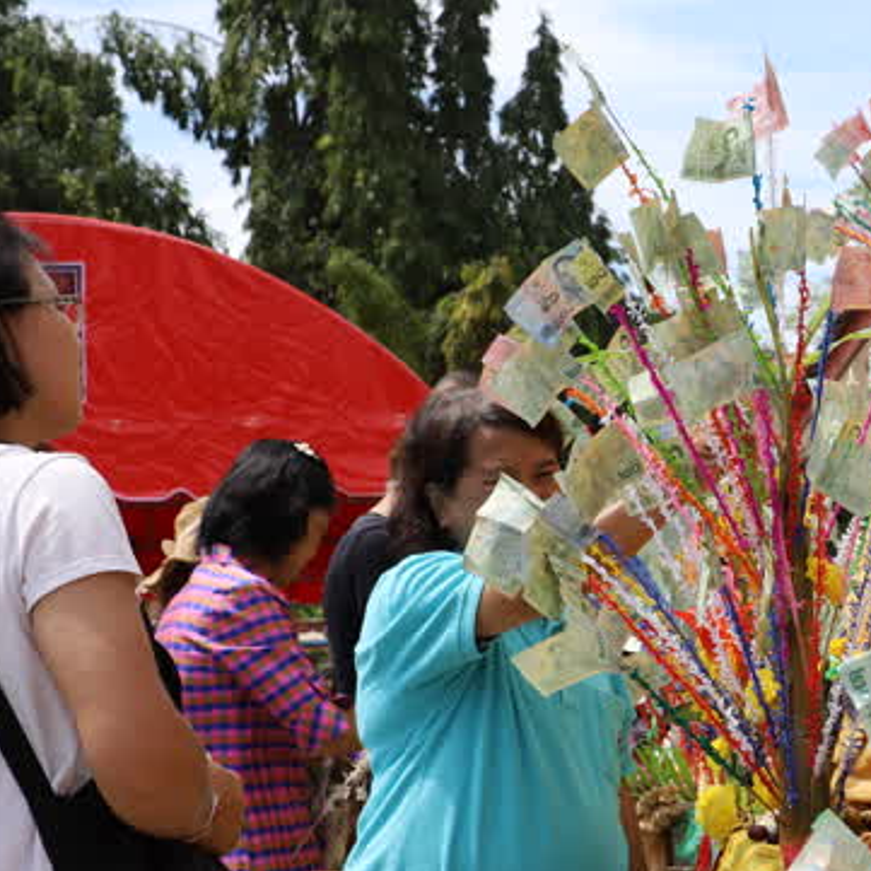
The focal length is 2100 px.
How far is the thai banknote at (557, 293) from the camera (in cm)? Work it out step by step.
Edge pixels: (513, 326), (605, 263)
Real size ≈ 11.3 cm
Apparent size = √((605 - 513)² + (326 - 263)²) = 112 px
Distance from the camera = focal length · real size / apparent size = 2100 · 11.3 / 112 = 211.9 cm
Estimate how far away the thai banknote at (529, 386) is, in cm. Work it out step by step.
Edge pixels: (484, 360), (559, 398)
Real size ≈ 8.5 cm
Apparent size = √((559 - 484)² + (398 - 360)²) = 84 px
Distance from the camera = focal length · real size / apparent size = 2100 · 8.5 / 84 = 212.5 cm
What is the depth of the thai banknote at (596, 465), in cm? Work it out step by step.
Edge pixels: (568, 498), (633, 440)
Real size ≈ 9.0 cm
Apparent size = √((633 - 568)² + (498 - 440)²) = 87 px
Distance from the camera = focal length · real size / apparent size = 2100 · 9.0 / 87 = 217.2 cm
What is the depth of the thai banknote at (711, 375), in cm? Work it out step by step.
Edge pixels: (673, 397), (755, 353)
Real size ≈ 8.9 cm
Apparent size = √((755 - 673)² + (397 - 353)²) = 93 px
Distance from the camera = focal length · real size / apparent size = 2100 · 8.9 / 93 = 201.0 cm
